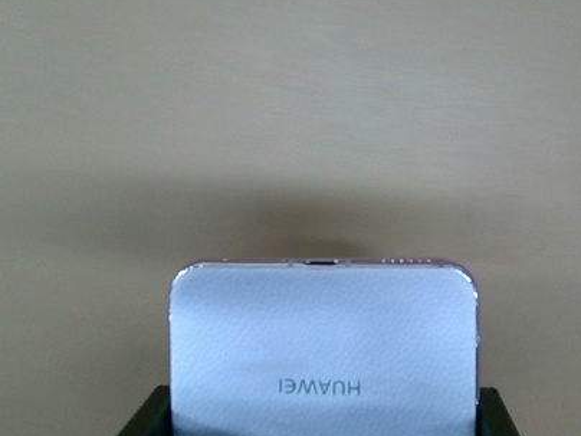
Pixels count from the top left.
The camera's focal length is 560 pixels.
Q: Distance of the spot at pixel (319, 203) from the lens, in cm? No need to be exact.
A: 23cm
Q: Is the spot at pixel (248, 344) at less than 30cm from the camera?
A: yes
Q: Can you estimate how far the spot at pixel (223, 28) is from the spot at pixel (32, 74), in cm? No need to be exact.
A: 8cm
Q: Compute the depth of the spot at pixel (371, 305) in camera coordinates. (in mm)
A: 134mm
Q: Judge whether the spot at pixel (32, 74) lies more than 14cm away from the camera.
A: yes
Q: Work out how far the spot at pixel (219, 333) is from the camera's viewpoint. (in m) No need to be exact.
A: 0.14m
